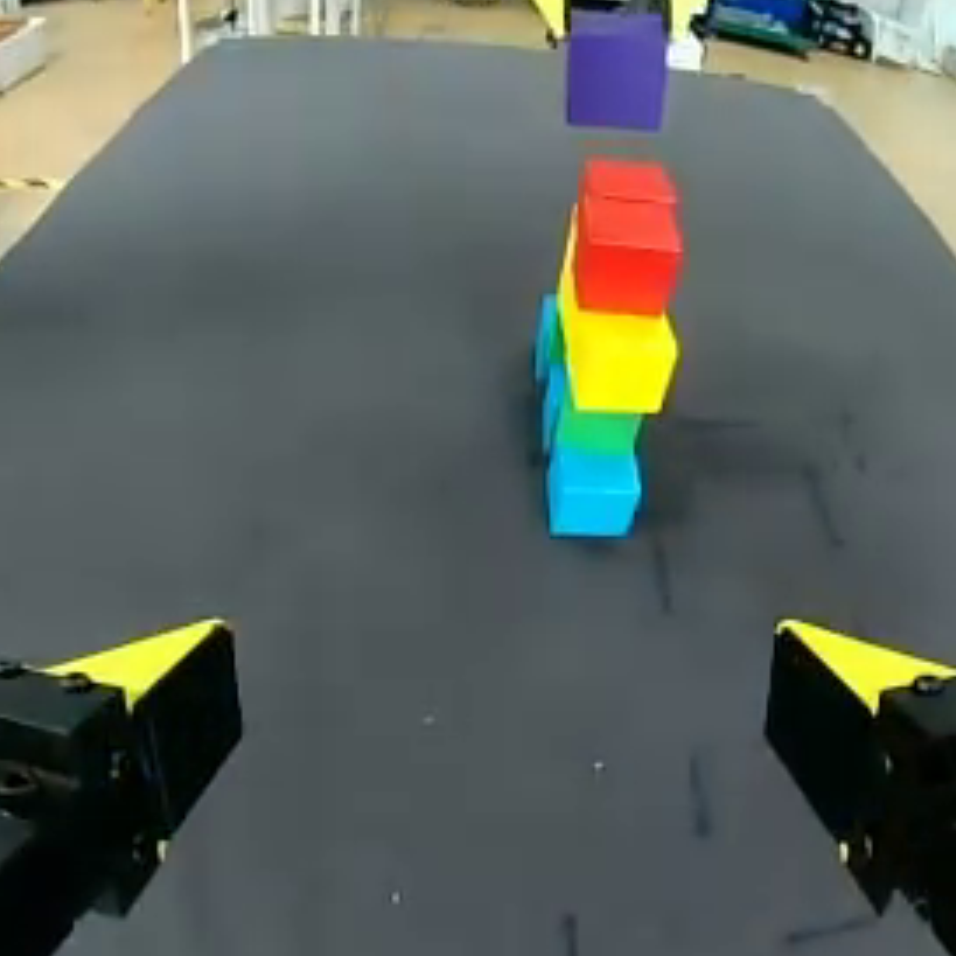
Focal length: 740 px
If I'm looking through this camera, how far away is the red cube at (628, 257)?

241 mm.

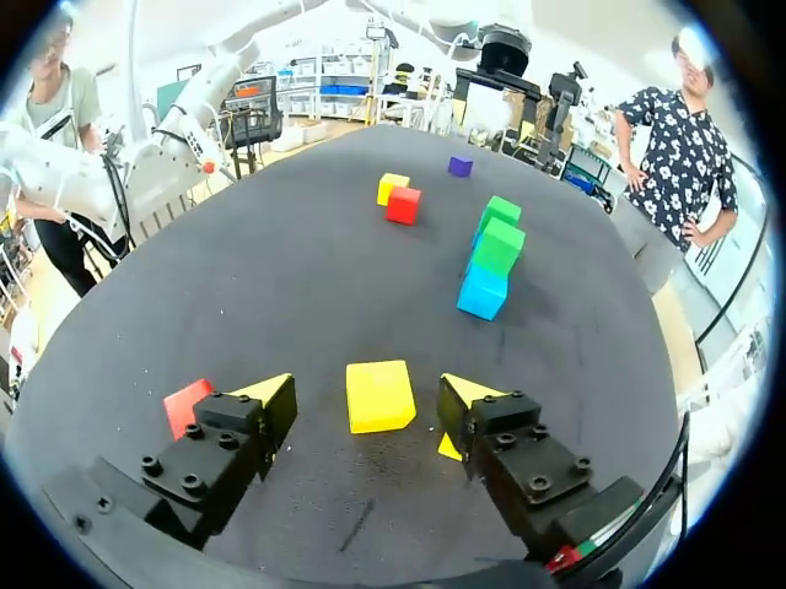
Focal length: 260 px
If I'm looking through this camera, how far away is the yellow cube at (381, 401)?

111 mm.

